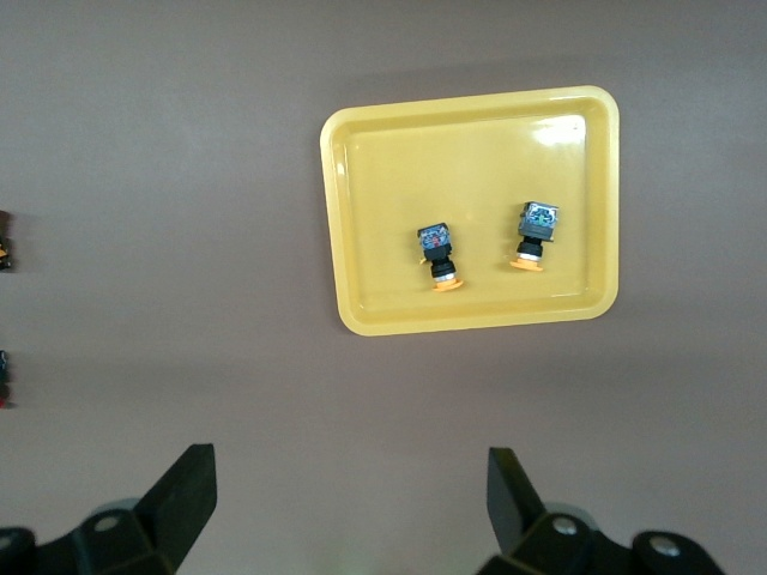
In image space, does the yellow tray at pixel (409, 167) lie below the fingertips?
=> No.
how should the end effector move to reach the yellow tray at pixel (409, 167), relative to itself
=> 42 mm right, 159 mm up and 408 mm forward.
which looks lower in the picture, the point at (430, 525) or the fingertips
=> The point at (430, 525).
